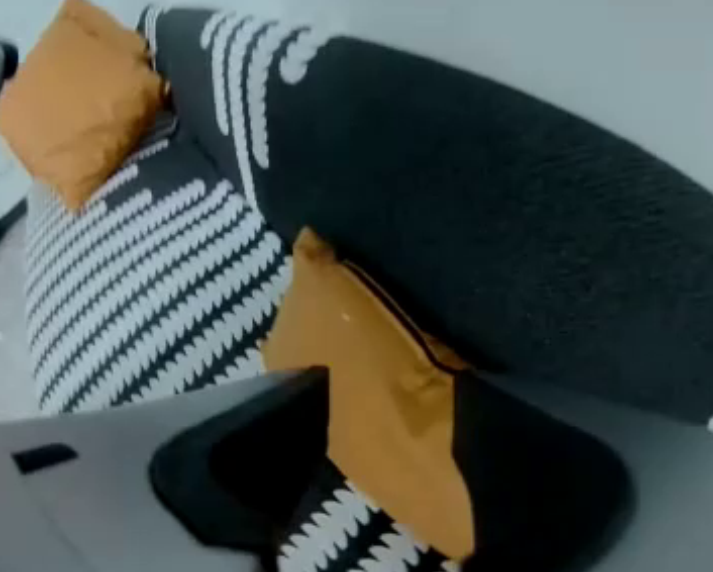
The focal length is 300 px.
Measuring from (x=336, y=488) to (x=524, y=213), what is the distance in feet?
1.093

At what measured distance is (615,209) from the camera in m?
0.138

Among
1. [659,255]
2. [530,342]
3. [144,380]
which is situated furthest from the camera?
[144,380]

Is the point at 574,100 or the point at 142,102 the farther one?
the point at 142,102

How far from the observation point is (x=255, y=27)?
303 millimetres

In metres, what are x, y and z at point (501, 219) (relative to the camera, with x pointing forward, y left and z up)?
(0.190, -0.099, 0.043)

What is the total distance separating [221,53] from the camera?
13.77 inches

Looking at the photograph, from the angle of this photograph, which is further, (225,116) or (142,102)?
(142,102)

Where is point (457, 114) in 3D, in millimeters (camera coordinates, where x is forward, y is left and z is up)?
(183, -69, 118)

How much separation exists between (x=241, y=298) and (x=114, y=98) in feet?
2.054

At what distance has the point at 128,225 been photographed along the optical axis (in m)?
0.561

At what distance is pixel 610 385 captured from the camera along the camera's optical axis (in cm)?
18.0

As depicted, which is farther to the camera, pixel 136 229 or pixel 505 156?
pixel 136 229

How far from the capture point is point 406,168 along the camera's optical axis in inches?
8.90

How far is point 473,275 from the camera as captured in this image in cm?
22.9

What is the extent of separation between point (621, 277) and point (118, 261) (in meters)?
0.715

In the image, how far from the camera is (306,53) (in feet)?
0.831

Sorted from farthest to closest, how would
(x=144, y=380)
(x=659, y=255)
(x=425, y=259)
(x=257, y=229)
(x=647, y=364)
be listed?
(x=257, y=229) > (x=144, y=380) > (x=425, y=259) > (x=647, y=364) > (x=659, y=255)

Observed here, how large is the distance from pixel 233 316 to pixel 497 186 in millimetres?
393

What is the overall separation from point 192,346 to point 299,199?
260mm

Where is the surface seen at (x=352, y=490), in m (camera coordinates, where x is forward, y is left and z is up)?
(0.322, 0.008, -0.226)

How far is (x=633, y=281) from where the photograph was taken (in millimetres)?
142

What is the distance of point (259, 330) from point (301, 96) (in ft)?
1.011
